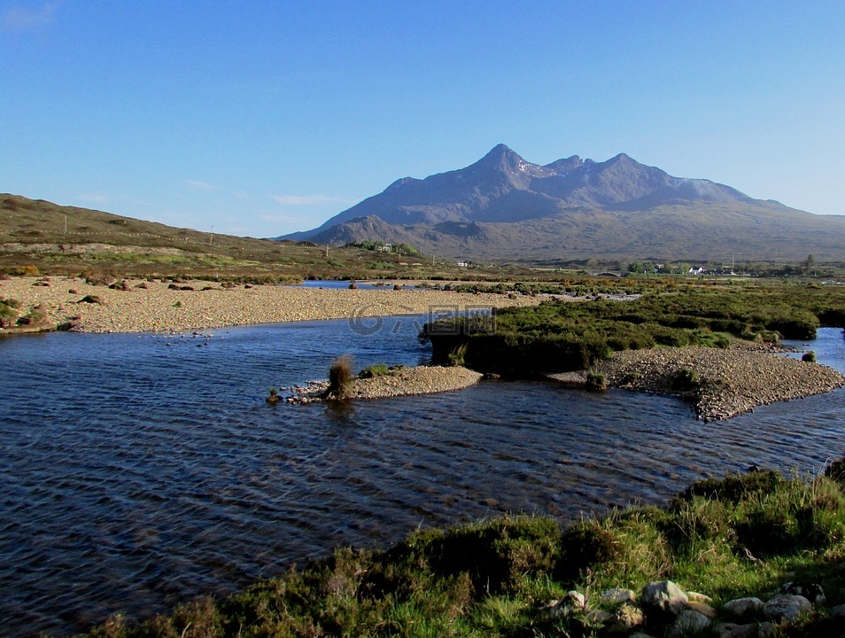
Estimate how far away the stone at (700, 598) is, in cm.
603.1
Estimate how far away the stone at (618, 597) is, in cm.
626.2
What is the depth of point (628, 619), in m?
5.668
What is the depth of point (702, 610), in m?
5.680
